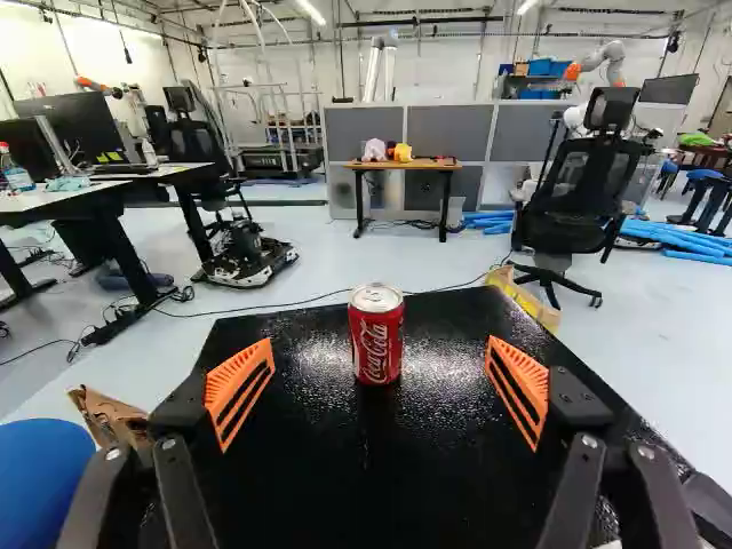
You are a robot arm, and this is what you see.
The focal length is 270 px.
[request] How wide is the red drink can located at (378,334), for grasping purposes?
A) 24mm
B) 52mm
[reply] B) 52mm
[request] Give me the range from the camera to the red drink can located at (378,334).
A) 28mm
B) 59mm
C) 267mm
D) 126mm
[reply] C) 267mm
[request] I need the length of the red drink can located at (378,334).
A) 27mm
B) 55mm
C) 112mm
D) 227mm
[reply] C) 112mm
